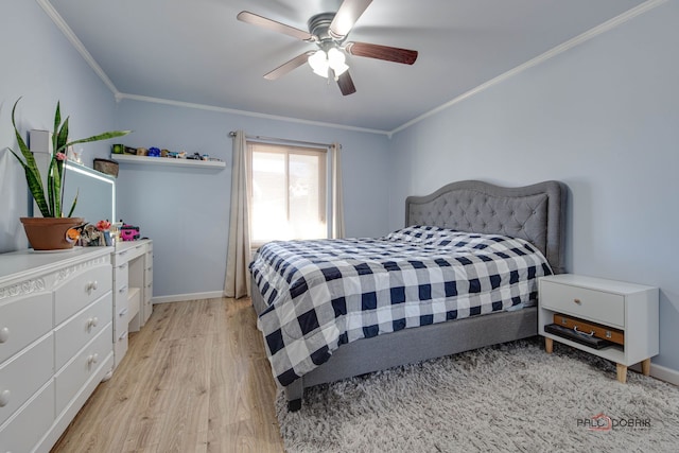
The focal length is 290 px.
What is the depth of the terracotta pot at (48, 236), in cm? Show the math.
Endpoints: (20, 221), (83, 222)
True span ≈ 34.2 cm
Apparent span = sqrt((83 - 20)^2 + (222 - 221)^2) = 63 px
Distance = focal length * true span / apparent span = 290 * 34.2 / 63 = 157.4 cm
